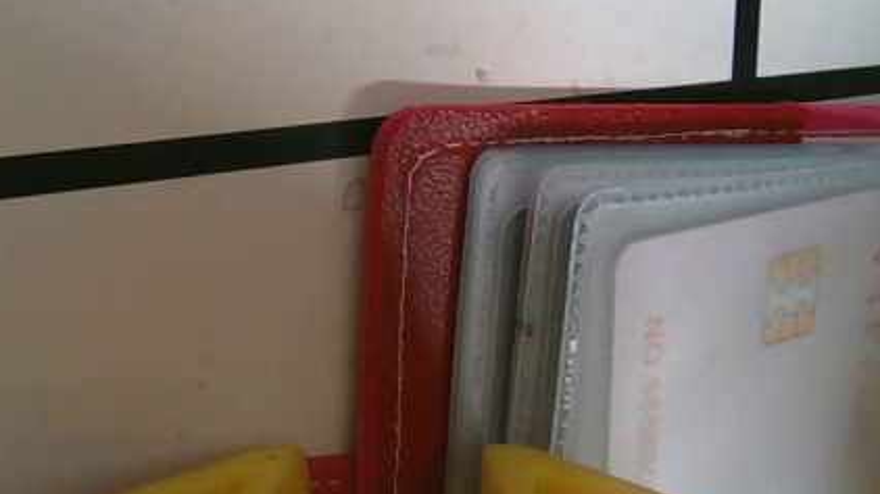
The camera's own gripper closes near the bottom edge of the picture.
Work out how far left or right the white credit card is from the claw. No need to be exact. Tell me briefly.
Answer: Around 4 centimetres to the right.
How far must the end effector move forward until its tips are level with the small red folding card holder near (426, 151)? No need to be exact. Tell me briefly.
Answer: About 1 centimetre.
With a tolerance of 2.4 centimetres, is the gripper pointed at the small red folding card holder near (426, 151)?
Answer: No
